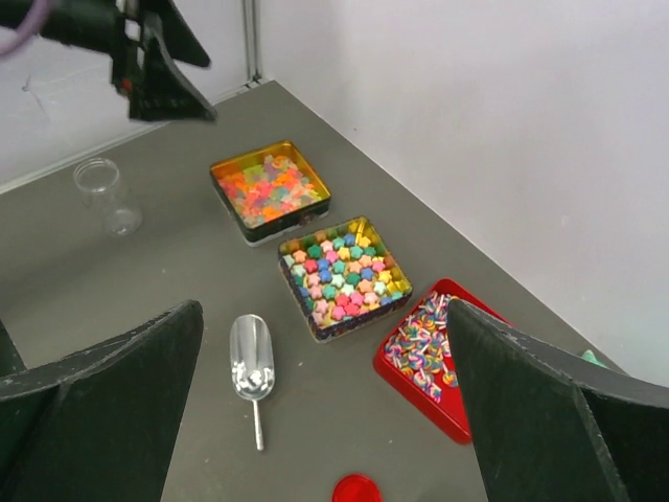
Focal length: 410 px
Measured from the camera, the gold-lined metal tin near [256, 234] is 71 centimeters away.
Measured from the camera, the shiny metal scoop is 57 centimeters away.
Measured from the camera, the candy tin near [345, 277] is 70 centimeters away.
For the candy tin near [345, 277], the width is 18 centimeters.
In the real scene, the gold-lined metal tin near [256, 234] and the shiny metal scoop near [252, 358] are separated by 23 centimeters, point to point.
